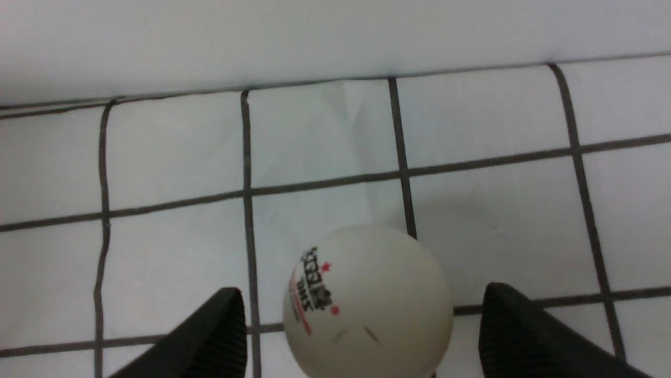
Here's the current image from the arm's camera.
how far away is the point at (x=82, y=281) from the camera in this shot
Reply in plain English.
Somewhere near 0.145 m.
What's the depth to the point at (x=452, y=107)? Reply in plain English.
That's 0.142 m.
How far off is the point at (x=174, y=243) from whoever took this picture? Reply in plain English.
About 0.144 m.
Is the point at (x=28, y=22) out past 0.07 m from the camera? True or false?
True.
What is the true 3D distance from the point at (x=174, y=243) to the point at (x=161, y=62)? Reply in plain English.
0.057 m or so.
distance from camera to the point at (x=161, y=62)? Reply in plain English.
0.150 m from the camera.
